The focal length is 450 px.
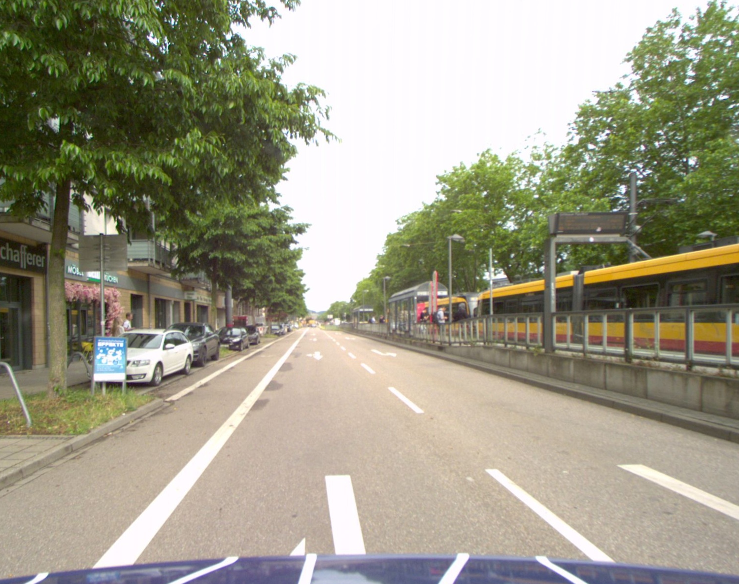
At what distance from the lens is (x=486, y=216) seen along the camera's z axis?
4392cm

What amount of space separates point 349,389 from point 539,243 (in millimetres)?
27436

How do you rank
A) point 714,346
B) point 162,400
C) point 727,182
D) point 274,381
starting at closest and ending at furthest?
point 162,400 < point 274,381 < point 714,346 < point 727,182

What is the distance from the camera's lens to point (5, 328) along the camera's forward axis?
13525 millimetres

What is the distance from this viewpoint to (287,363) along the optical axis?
1777 centimetres

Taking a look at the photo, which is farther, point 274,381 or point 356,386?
point 274,381

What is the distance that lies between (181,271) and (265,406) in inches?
709

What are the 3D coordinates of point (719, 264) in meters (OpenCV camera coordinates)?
(9.43, -0.66, 13.86)

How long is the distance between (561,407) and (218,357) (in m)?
14.4

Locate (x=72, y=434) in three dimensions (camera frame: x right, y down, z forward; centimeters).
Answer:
(-447, 213, 603)

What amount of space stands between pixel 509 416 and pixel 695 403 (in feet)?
7.95

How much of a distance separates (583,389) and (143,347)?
1153 centimetres

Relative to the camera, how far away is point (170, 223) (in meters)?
10.7

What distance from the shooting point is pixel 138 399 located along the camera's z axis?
30.9ft

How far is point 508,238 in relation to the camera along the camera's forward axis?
4269 centimetres

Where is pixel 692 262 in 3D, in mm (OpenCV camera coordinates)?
(9312, -761, 14751)

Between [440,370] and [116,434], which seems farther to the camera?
[440,370]

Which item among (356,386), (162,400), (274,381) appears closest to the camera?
(162,400)

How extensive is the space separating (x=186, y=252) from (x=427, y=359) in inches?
514

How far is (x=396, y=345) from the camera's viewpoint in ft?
87.4

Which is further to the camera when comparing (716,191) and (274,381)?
(716,191)

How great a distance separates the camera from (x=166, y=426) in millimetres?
7183

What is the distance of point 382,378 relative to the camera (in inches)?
507
